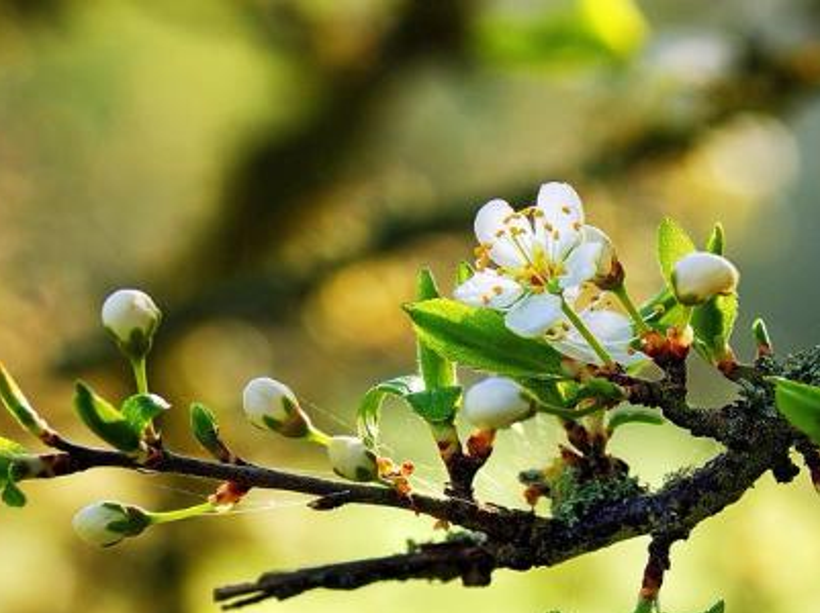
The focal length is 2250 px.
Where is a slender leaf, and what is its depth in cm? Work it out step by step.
Position in the image: (481, 340)
Edge pixels: (405, 309), (563, 372)
Size in the image = √((563 - 405)² + (372 - 309)²) = 170 px
Real size ≈ 1.8 cm
Depth = focal length × real size / size in the image = 2250 × 1.8 / 170 = 23.8 cm
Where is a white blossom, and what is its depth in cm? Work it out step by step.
Position in the image: (534, 258)
Edge pixels: (487, 307), (581, 203)
Size in the image = √((581 - 487)² + (307 - 203)²) = 140 px
Real size ≈ 1.6 cm
Depth = focal length × real size / size in the image = 2250 × 1.6 / 140 = 25.7 cm
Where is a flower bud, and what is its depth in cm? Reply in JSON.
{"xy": [109, 524], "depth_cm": 24.3}
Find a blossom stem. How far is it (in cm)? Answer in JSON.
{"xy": [180, 513], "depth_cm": 23.8}
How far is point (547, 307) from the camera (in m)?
0.24
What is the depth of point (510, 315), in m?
0.24
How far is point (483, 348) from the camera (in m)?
0.24
